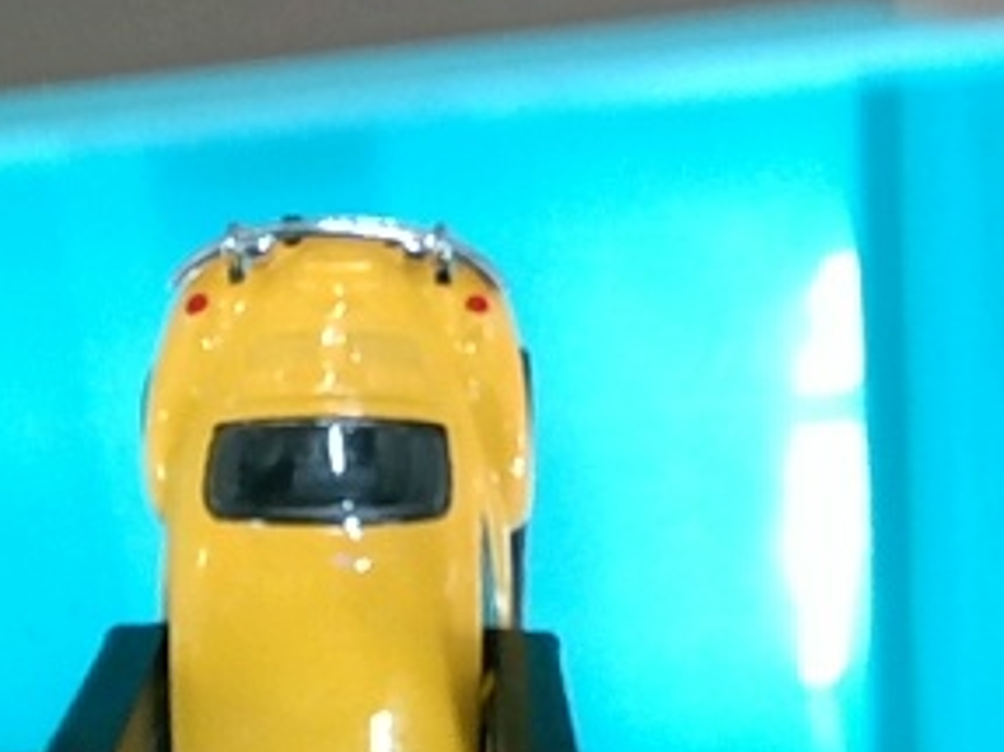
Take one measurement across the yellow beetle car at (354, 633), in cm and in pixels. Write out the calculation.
Real span ≈ 3.3 cm
Opposite edges: (169, 633), (484, 633)
Span in pixels = 484 - 169 = 315 px
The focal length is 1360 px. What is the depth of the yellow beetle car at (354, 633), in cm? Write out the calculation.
Distance = focal length × real span / span in pixels = 1360 × 3.3 / 315 = 14.2 cm
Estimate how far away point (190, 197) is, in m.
0.31
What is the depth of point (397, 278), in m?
0.16
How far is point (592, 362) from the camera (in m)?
0.31
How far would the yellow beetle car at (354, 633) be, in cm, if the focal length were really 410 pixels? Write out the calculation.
Distance = focal length × real span / span in pixels = 410 × 3.3 / 315 = 4.3 cm
